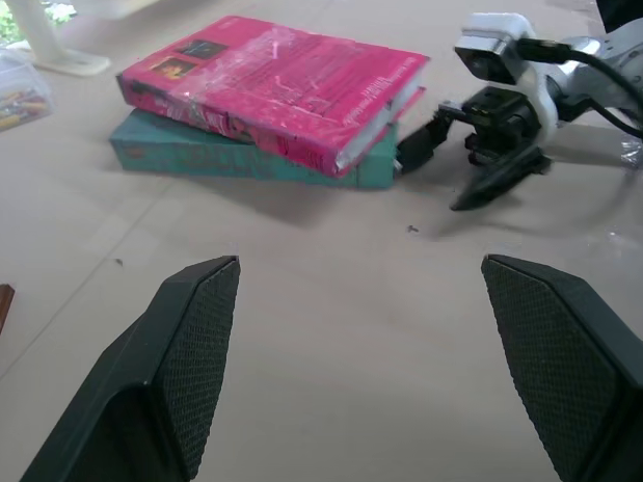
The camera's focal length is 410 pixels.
As the crow flies, the surface at (612, 341) to the surface at (188, 131) is 339 mm.
For the surface at (612, 341) versus the surface at (381, 329), closer to the camera is the surface at (612, 341).
Depth-wise, of the surface at (536, 130) and the surface at (188, 131), the nearer is the surface at (536, 130).
Along the camera's viewing axis, the surface at (543, 212) is 292 mm out.
The distance between the camera and the surface at (571, 89) comes out to 320 mm.
Taking depth into account, the surface at (543, 212) and the surface at (596, 475) are 263 mm apart.
The distance between the camera and the surface at (596, 475) comes out to 63 mm.
